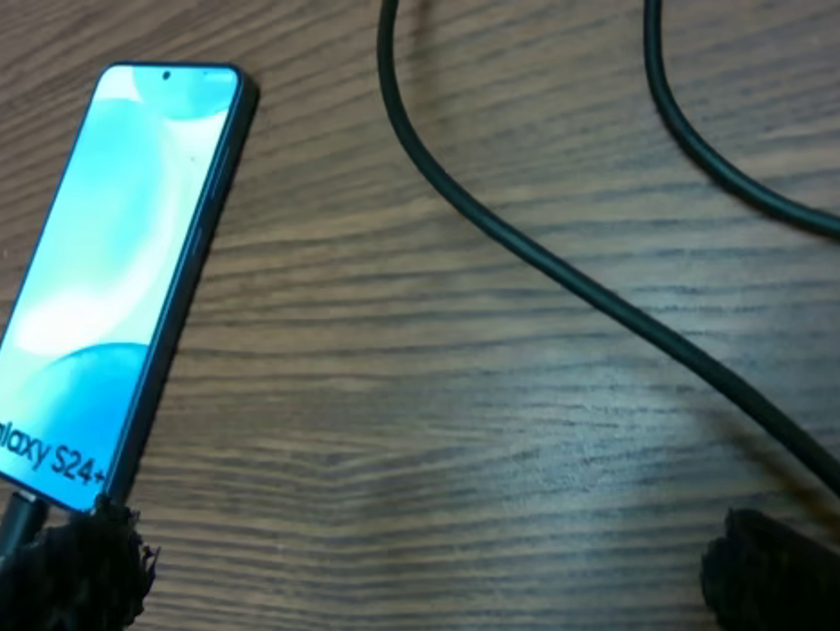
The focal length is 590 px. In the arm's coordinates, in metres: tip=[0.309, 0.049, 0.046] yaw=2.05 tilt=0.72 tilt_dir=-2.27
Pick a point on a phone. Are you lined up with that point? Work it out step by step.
Phone: at (67, 408)
Going straight down, the gripper lands at: (510, 508)
Offset right in the picture ≈ -0.148 m
Offset up in the picture ≈ 0.027 m
Picture right, in the arm's axes = (cos(yaw), sin(yaw)) = (cos(2.05), sin(2.05)) = (-0.461, 0.887)
Picture up, in the arm's axes = (-sin(yaw), cos(yaw)) = (-0.887, -0.461)
Move = offset right * picture right + offset up * picture up = -0.148 * (-0.461, 0.887) + 0.027 * (-0.887, -0.461) = (0.044, -0.144) m
Target = tip + move = (0.309, 0.049) + (0.044, -0.144) = (0.353, -0.095) m
Distance to move = sqrt(0.044^2 + (-0.144)^2) = 0.151 m
Lined up (within 0.02 m)? 0.151 >= 0.02, so no
